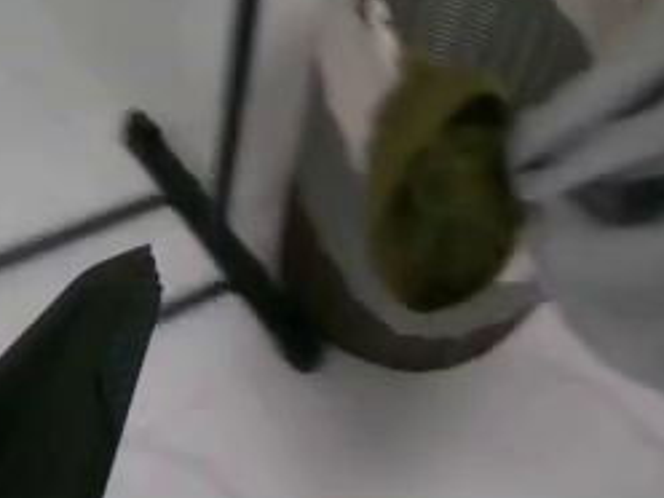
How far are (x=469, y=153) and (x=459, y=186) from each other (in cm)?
2.4

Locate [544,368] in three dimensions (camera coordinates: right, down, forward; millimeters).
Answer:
(273, 151, 1075)

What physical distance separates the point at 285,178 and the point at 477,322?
38.2 centimetres

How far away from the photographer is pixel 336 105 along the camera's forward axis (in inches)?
30.40

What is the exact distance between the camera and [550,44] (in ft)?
3.275

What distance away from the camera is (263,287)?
3.390 ft

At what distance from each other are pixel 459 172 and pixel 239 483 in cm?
48.0

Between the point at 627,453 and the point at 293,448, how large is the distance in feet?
1.342

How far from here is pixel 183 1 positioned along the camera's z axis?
4.407 feet

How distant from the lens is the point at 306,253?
0.944 m

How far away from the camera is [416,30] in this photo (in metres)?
1.082

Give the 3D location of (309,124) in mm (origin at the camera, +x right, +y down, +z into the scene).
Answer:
(-18, -119, 854)

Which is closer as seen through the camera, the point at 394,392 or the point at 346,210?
the point at 346,210

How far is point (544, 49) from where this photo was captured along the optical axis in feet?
3.315

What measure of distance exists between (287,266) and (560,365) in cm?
37.1

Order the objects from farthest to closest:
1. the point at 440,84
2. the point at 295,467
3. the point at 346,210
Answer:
the point at 295,467
the point at 346,210
the point at 440,84

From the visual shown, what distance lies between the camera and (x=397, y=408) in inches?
39.75

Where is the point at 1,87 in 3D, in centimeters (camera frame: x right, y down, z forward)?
(-41.8, -20.7, 117.5)

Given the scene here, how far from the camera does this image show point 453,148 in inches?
23.47

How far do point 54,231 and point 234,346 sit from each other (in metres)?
0.251

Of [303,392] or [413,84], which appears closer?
[413,84]

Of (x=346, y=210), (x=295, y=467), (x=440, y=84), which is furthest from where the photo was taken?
(x=295, y=467)

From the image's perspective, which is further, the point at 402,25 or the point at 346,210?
the point at 402,25
